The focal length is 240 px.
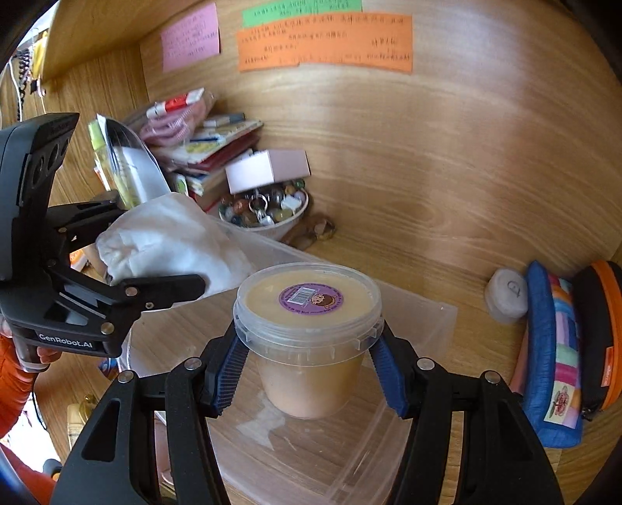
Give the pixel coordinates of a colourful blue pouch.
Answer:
(555, 350)

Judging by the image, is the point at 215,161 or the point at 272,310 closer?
the point at 272,310

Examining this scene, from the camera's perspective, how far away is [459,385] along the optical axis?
2.57 inches

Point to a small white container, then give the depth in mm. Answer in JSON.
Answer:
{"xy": [505, 295], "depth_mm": 198}

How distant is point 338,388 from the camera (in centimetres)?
9.5

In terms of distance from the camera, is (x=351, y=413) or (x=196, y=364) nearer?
(x=196, y=364)

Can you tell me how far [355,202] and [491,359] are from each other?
0.243 metres

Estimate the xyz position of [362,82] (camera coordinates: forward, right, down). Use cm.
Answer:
(18.6, 5.5, -17.5)

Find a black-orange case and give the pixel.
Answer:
(599, 333)

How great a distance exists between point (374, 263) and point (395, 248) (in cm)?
4.1

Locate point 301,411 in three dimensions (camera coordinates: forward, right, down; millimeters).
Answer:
(97, -3, 72)

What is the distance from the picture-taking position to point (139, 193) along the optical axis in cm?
31.3

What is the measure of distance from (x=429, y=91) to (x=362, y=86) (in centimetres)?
6.7

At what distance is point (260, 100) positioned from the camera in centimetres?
25.2

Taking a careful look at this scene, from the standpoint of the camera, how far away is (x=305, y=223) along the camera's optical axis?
0.305 metres

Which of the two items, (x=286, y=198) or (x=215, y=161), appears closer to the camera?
(x=215, y=161)

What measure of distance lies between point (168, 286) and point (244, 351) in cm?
6.2

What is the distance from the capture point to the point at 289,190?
10.88 inches

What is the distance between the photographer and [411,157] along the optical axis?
21.5 cm

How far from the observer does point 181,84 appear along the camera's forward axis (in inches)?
10.88

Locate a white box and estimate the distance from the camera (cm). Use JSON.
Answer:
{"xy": [268, 169], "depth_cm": 23.0}
